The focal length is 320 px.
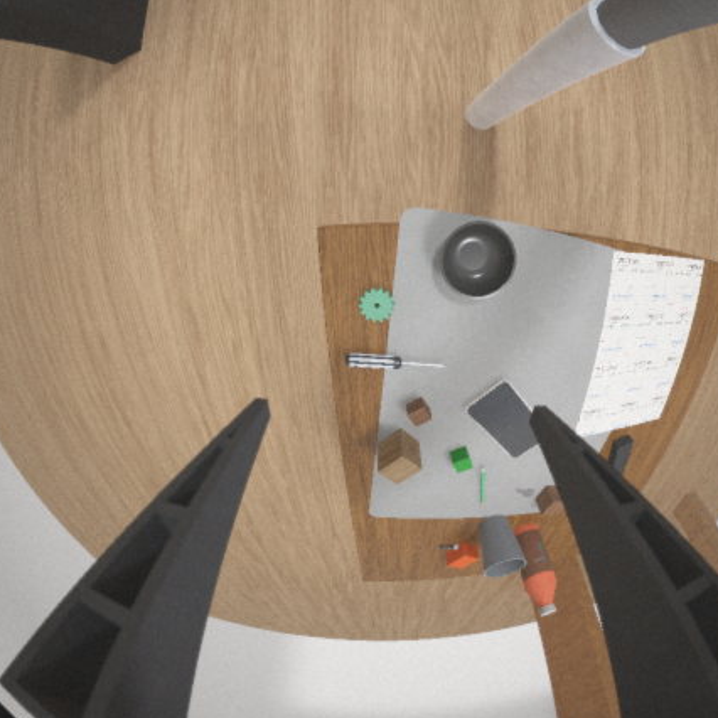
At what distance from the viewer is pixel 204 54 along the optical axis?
609 millimetres

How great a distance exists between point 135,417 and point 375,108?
1647 millimetres

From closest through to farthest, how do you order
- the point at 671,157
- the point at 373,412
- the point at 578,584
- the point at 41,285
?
the point at 373,412 < the point at 671,157 < the point at 41,285 < the point at 578,584

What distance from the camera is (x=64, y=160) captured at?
752 mm

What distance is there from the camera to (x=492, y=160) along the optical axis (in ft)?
2.451

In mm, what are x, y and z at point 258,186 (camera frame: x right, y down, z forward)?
(-305, -507, 833)

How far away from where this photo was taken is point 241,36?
583 millimetres

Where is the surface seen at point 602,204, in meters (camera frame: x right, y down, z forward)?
(0.788, -0.500, 0.753)

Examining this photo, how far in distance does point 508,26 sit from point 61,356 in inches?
92.97

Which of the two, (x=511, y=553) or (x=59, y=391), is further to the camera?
(x=59, y=391)

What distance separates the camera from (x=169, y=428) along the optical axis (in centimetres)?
134.5

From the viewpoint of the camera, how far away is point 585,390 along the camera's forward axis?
0.384 m

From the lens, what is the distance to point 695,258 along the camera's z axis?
0.878 feet

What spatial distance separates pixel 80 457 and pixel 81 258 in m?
1.554

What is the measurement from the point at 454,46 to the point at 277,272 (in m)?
0.890

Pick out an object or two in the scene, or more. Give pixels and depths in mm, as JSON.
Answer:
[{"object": "pencil", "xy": [482, 484], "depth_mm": 473}, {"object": "block", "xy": [418, 412], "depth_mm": 387}, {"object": "bowl", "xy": [477, 260], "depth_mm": 312}, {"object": "gear", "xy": [376, 299], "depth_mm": 338}, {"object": "screwdriver", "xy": [380, 361], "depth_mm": 366}, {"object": "phone", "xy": [504, 417], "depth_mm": 403}]

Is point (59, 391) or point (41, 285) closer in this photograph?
point (41, 285)

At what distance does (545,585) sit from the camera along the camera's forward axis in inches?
16.62
